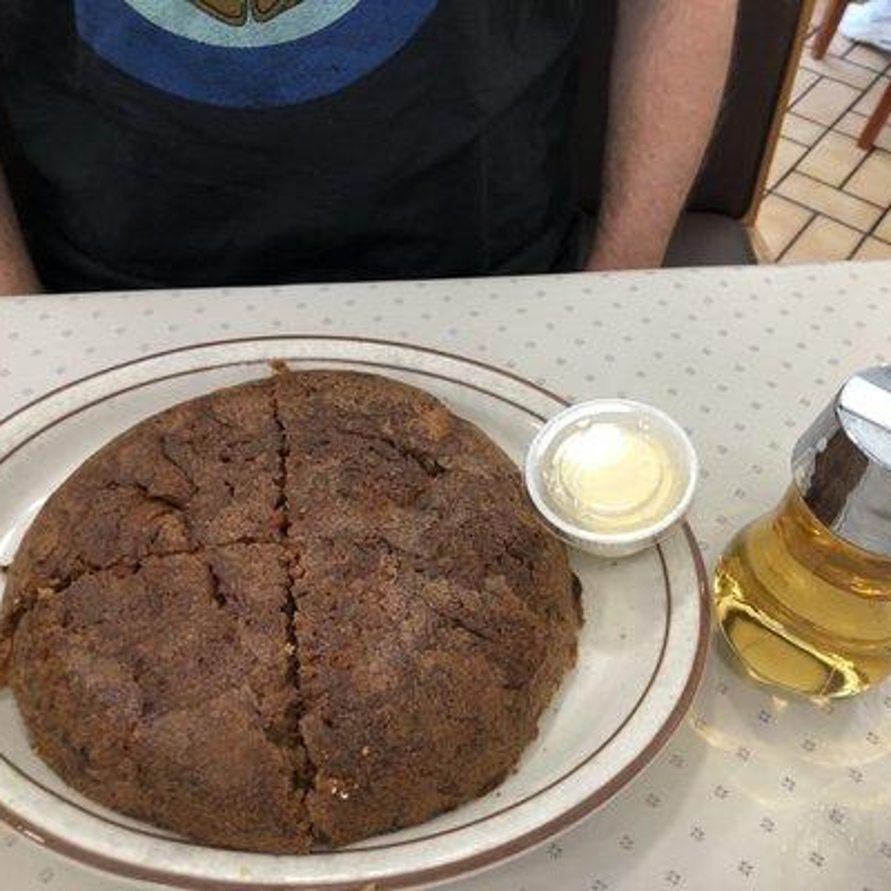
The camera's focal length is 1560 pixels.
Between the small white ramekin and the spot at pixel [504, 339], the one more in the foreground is the small white ramekin.
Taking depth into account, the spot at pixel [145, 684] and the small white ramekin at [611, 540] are 17.6 cm apart.
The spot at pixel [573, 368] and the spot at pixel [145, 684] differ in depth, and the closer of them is the spot at pixel [145, 684].
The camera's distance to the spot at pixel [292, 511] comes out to 56.9 cm.
